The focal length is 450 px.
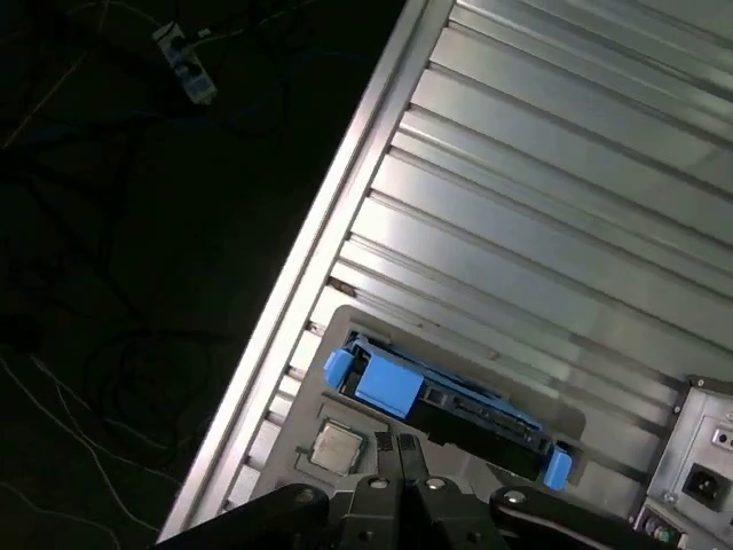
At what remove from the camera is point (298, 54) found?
4.067ft

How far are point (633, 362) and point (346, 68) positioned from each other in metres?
1.12

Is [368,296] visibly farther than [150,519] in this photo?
No

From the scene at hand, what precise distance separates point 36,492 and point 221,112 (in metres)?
1.15

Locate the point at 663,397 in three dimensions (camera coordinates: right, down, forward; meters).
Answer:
(0.241, 0.094, 0.363)

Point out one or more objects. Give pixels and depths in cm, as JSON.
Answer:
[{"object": "pale grey fixture plate", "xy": [344, 332], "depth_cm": 35.5}, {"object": "small chip", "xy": [336, 446], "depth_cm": 34.3}, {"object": "disk", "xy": [458, 407], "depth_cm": 21.1}]

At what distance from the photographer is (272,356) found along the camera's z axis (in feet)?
1.21

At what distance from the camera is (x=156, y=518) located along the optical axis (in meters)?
1.19

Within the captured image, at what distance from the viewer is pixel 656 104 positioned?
1.230 ft

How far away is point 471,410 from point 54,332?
1345 mm

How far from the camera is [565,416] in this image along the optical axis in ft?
1.17

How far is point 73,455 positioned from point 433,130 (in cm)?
133.0

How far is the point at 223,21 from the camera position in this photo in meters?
1.23

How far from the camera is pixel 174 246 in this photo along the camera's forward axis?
1214 millimetres

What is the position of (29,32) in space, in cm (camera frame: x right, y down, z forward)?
(-91.9, -67.6, 122.3)

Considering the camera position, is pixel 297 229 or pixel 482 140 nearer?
pixel 482 140

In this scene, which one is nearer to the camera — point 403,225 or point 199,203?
point 403,225

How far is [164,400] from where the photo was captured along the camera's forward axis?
1.20 metres
